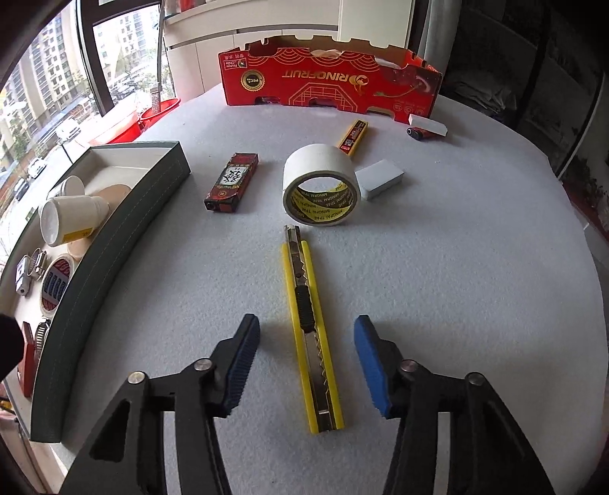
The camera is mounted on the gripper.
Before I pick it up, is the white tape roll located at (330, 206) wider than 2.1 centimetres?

yes

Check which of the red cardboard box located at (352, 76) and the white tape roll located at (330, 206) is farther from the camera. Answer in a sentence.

The red cardboard box sits farther back.

